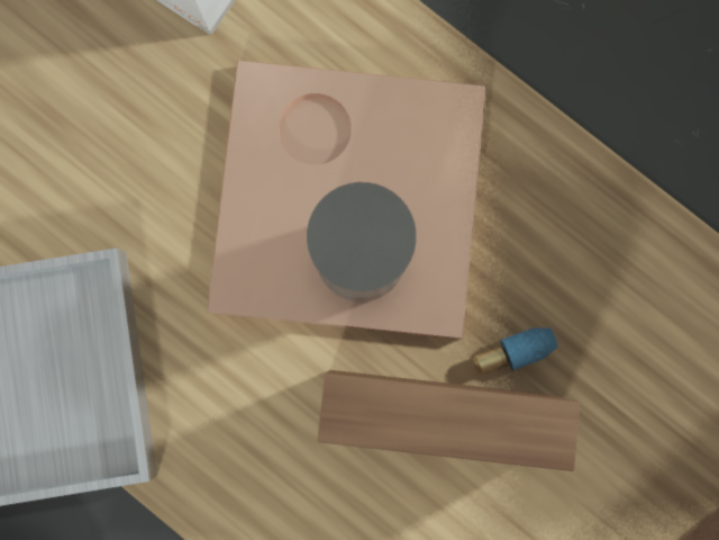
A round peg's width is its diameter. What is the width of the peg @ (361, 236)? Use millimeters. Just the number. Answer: 39
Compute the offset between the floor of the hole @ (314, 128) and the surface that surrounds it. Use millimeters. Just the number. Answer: 5
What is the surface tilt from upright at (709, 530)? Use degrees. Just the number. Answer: 0
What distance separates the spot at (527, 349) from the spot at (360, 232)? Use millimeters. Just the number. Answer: 103
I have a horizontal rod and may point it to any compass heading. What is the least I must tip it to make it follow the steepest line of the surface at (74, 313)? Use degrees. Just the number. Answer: 0
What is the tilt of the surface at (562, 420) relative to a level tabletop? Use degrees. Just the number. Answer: 0
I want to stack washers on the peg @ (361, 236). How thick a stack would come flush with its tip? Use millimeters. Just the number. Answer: 69
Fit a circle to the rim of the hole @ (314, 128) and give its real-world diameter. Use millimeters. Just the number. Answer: 32
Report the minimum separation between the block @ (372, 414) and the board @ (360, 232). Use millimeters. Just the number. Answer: 19
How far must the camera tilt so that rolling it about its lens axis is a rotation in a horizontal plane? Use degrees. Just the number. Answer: 5
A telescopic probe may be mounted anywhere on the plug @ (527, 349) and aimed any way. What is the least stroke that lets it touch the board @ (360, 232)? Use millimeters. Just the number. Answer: 9
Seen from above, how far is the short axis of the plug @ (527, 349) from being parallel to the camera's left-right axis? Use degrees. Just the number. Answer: 69
